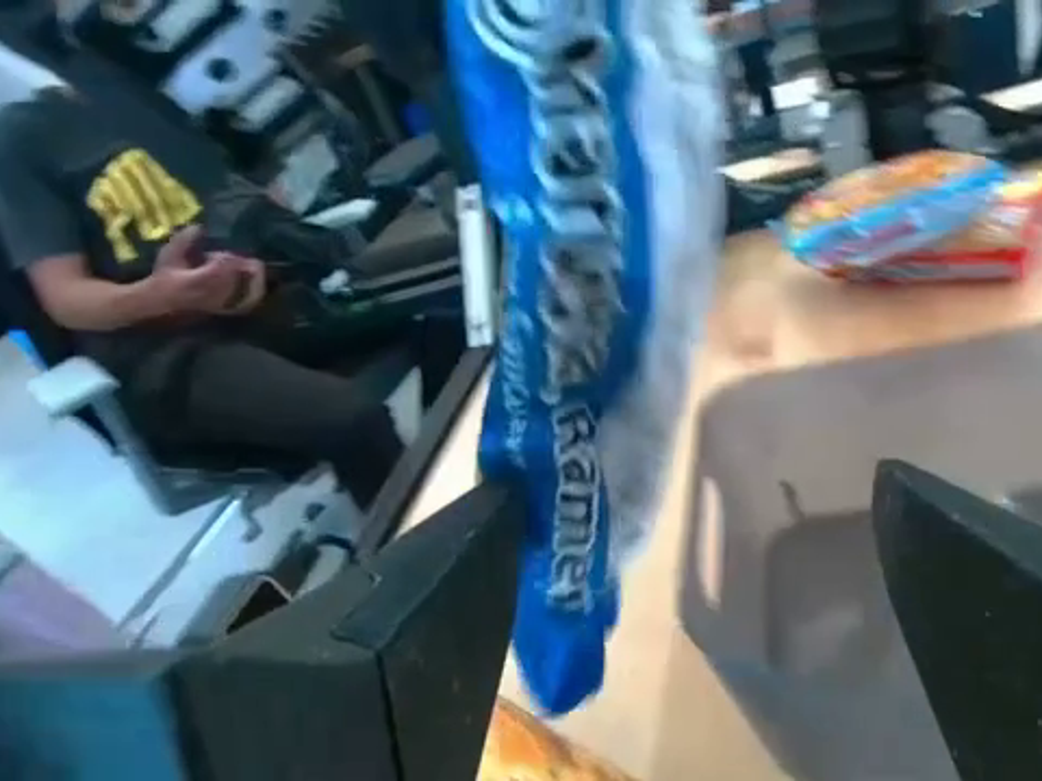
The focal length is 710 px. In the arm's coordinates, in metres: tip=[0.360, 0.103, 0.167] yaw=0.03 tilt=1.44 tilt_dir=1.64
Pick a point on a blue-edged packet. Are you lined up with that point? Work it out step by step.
Blue-edged packet: at (893, 207)
Spot straight below the gripper: (687, 513)
Error right in the image ≈ 0.134 m
Error up in the image ≈ 0.335 m
Image right, in the arm's axes = (cos(yaw), sin(yaw)) = (cos(0.03), sin(0.03)) = (1.000, 0.030)
Image up, in the arm's axes = (-sin(yaw), cos(yaw)) = (-0.030, 1.000)
Move = error right × image right + error up × image up = 0.134 × (1.000, 0.030) + 0.335 × (-0.030, 1.000) = (0.124, 0.339) m
Goal = tip + move = (0.360, 0.103) + (0.124, 0.339) = (0.484, 0.442) m
Distance to move = √(0.124² + 0.339²) = 0.361 m
Lined up (within 0.02 m)? 0.361 ≥ 0.02, so no
